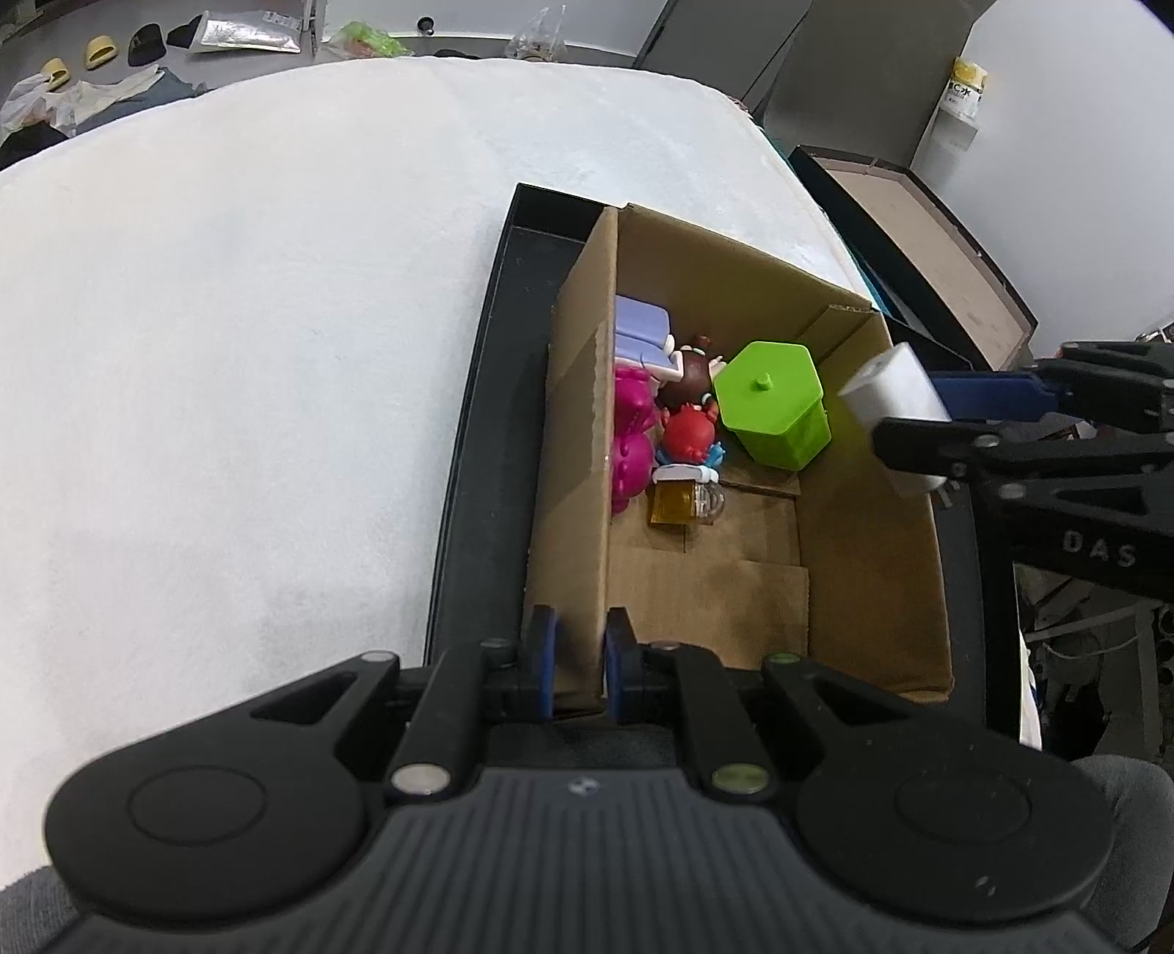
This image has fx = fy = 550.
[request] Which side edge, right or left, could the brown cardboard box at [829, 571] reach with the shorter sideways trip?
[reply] Right.
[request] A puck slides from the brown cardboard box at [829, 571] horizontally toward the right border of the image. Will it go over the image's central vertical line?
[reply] No.
